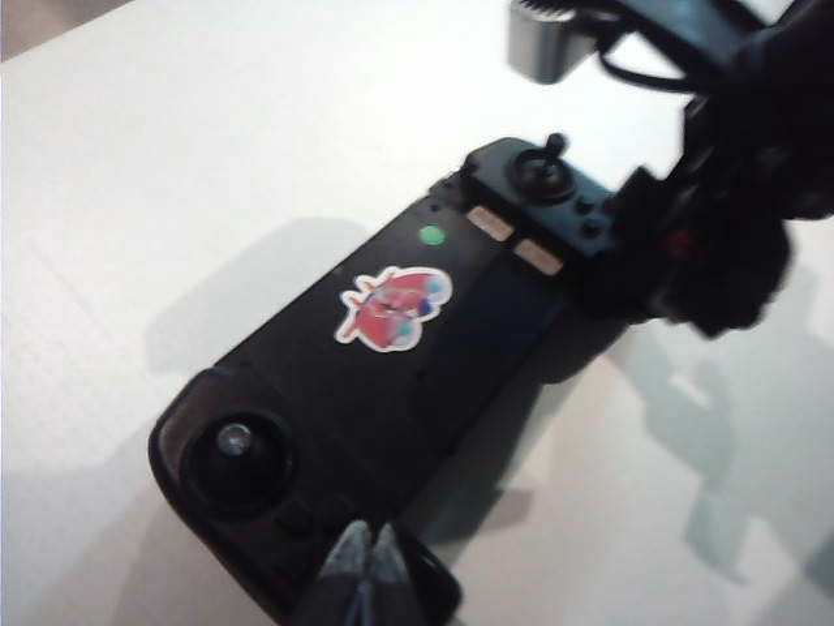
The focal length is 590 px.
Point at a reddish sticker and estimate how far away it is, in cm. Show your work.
Position in the image: (392, 303)
Opposite edges: (346, 307), (439, 311)
Span in the image = √((439 - 346)² + (311 - 307)²) = 93 px
Real span ≈ 3.4 cm
Depth = focal length × real span / span in the image = 590 × 3.4 / 93 = 21.6 cm
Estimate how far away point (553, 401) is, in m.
0.252
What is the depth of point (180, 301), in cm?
23.7
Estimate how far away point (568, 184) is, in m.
0.251
